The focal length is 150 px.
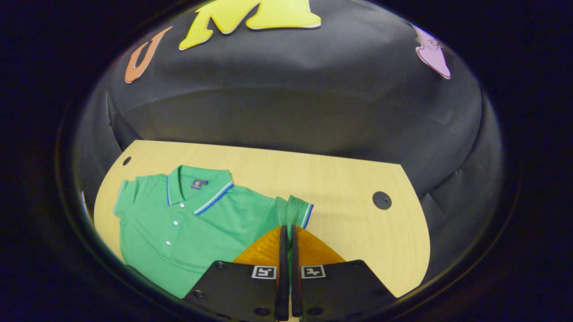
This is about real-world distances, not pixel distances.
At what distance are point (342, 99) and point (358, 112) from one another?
51 millimetres

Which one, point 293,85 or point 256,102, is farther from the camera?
point 256,102

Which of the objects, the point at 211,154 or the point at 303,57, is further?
the point at 211,154

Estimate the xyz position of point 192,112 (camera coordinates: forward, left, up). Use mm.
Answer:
(299, 255, 160)

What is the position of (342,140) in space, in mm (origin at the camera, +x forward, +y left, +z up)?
(332, -137, 68)

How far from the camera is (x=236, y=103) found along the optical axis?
279mm

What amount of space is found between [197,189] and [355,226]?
0.324 metres

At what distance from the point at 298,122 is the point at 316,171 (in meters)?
0.132

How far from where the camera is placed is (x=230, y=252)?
0.174 m

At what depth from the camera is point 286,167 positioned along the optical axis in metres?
0.329

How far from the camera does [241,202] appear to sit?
253mm

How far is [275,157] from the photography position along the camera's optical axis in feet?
1.151

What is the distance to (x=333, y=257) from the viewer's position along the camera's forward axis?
0.076 m

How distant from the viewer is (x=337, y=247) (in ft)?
0.617

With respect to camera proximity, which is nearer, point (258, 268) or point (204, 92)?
point (258, 268)

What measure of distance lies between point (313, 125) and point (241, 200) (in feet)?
0.770

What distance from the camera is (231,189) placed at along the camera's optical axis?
26.9cm

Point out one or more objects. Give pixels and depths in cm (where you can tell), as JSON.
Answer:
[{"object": "collar", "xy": [199, 188], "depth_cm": 25.9}, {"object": "dark round cable cap", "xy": [382, 200]}]
